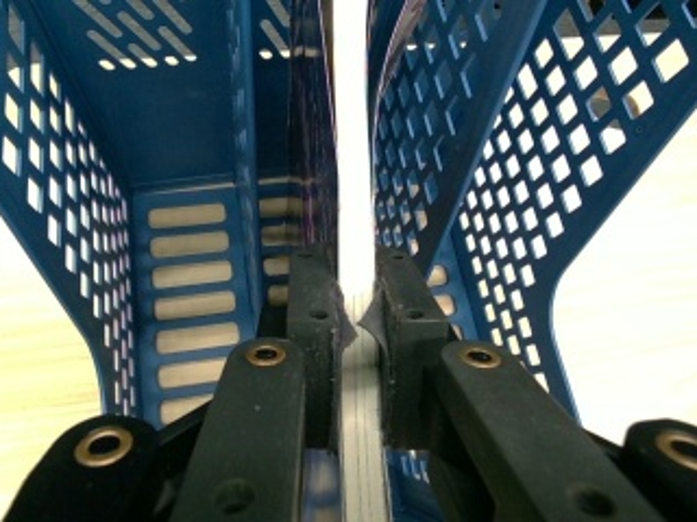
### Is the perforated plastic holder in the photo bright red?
no, it's blue

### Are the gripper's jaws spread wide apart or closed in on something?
closed in on something

### How much distance separates the camera from point <641, 185>? Answer in centimetres. Return JSON.
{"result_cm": 44.3}

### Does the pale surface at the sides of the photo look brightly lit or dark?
brightly lit

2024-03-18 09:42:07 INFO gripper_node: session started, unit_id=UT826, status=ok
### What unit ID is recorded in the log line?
UT826

